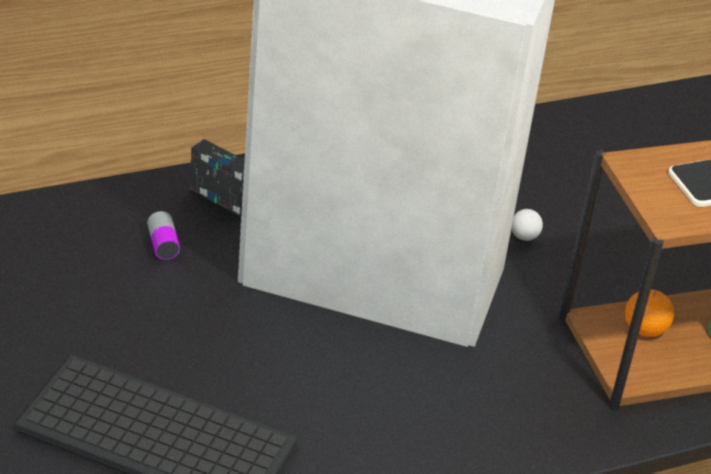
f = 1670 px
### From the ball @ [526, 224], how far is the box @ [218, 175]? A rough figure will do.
roughly 0.4 m

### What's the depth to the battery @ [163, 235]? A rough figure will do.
roughly 2.2 m

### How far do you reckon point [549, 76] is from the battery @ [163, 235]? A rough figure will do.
roughly 2.3 m

